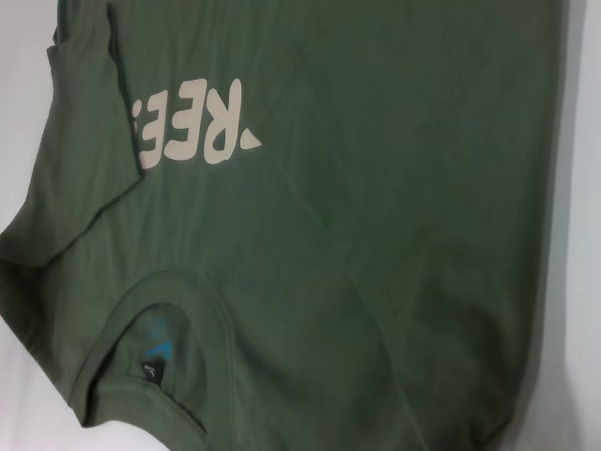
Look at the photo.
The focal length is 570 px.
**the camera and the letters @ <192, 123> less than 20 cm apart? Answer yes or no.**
no

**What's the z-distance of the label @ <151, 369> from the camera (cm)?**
approx. 35.7 cm

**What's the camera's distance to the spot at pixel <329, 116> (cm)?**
approx. 28.3 cm

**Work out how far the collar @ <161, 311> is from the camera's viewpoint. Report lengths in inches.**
approx. 14.2 in

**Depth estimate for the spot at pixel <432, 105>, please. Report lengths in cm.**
approx. 24.2 cm

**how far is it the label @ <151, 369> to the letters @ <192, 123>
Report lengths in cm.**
approx. 15.8 cm

